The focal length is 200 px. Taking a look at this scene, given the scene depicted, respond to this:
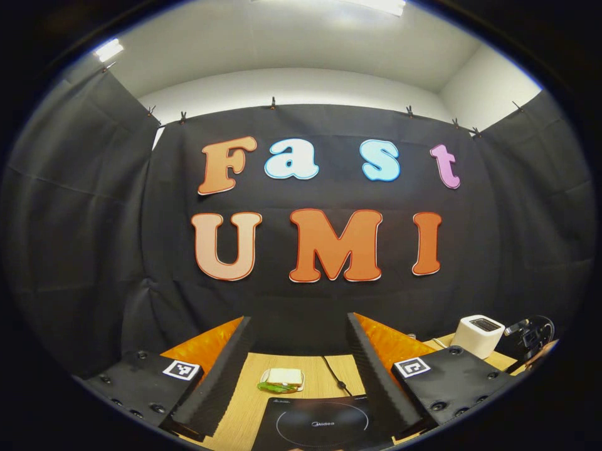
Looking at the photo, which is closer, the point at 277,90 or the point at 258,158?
the point at 258,158

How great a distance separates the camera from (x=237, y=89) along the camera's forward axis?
1.324m

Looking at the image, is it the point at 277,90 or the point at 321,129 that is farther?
the point at 277,90

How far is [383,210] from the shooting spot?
69.8 cm

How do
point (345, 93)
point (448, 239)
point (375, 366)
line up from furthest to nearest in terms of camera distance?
point (345, 93) > point (448, 239) > point (375, 366)

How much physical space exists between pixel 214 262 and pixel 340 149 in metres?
0.711

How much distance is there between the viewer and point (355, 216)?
696 mm

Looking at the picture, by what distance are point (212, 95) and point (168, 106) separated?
0.551m

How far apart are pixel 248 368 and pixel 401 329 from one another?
2.024ft

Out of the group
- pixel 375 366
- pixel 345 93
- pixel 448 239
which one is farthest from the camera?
pixel 345 93

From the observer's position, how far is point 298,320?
2.240ft

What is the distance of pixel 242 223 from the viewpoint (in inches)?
28.25

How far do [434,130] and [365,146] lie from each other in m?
0.477

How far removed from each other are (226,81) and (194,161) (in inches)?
54.42

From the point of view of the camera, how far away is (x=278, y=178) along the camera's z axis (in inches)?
28.93

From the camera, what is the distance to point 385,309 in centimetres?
65.6

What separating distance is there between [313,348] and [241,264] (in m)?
0.485

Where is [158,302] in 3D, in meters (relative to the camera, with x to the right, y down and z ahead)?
(-0.629, 0.393, 0.662)

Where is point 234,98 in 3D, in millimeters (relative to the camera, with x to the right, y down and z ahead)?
(-559, -1243, 1327)

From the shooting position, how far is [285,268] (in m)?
0.703

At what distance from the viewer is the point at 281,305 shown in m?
0.692

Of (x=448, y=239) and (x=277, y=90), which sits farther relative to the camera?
(x=277, y=90)

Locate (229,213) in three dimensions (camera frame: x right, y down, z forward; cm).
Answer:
(-27.0, -5.0, 72.8)
